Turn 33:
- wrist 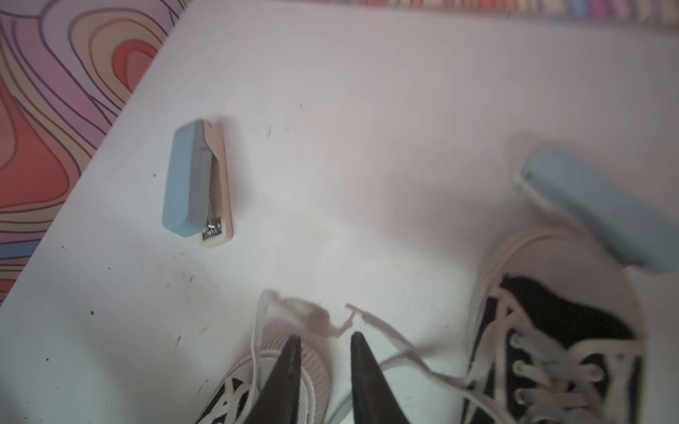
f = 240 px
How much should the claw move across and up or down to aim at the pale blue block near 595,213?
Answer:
right: 19.0 centimeters, up: 1.1 centimeters
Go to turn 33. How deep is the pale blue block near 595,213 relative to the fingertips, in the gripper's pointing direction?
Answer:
9.1 centimeters
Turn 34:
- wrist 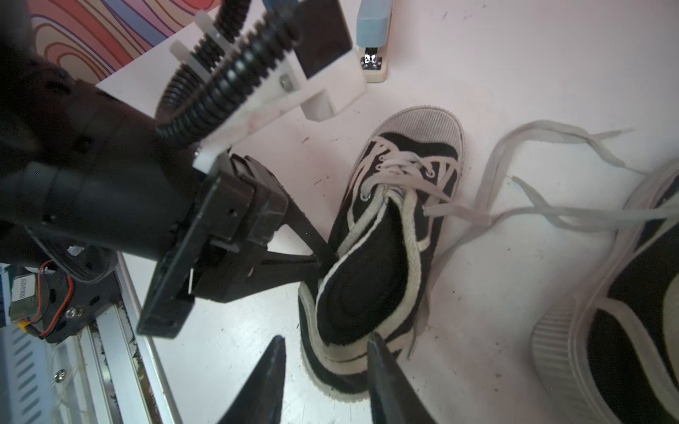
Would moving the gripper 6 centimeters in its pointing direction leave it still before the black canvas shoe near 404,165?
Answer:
yes
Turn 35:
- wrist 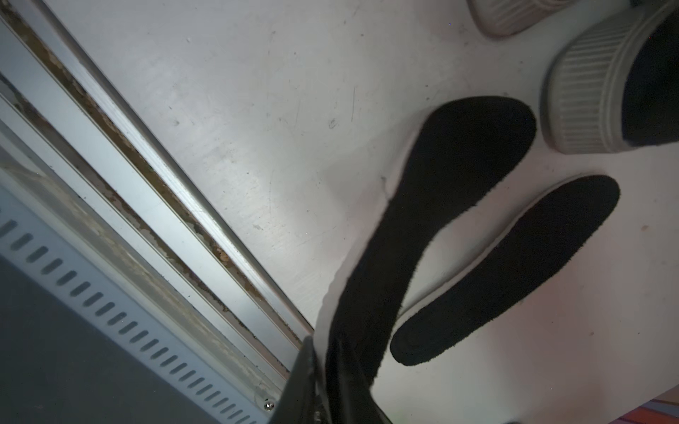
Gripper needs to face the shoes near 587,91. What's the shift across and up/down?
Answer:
right: 15.7 centimeters, up: 8.5 centimeters
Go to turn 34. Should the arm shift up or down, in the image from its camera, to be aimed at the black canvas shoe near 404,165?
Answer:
up
